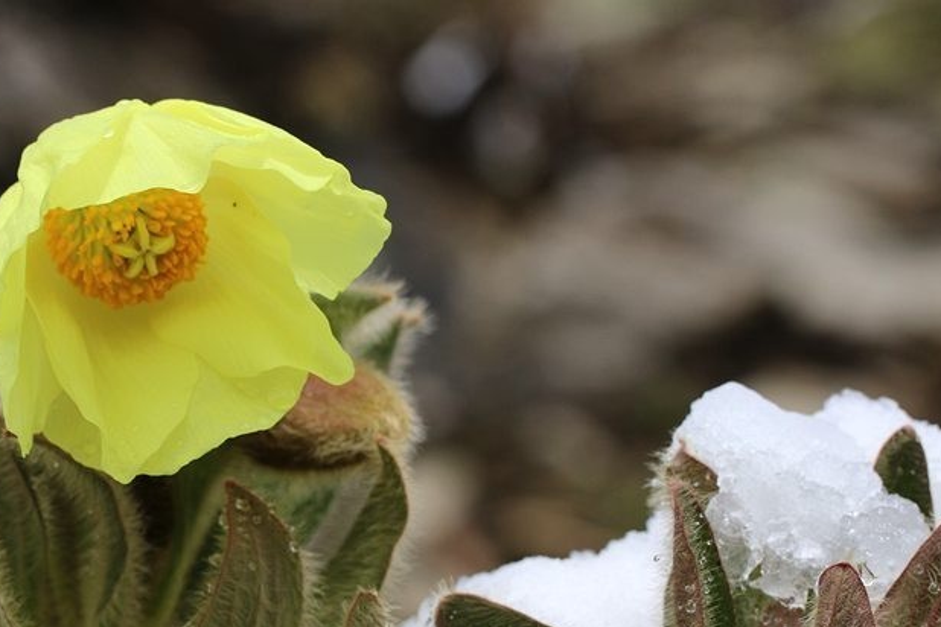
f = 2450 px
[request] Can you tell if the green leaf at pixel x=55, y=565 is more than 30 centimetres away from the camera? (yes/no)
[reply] yes
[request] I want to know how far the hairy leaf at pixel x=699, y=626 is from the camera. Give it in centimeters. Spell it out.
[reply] forty-nine centimetres
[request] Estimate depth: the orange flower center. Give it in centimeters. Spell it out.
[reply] forty-eight centimetres
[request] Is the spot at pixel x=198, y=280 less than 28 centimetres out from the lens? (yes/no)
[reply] no
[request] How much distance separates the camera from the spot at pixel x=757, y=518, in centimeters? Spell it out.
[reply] fifty centimetres
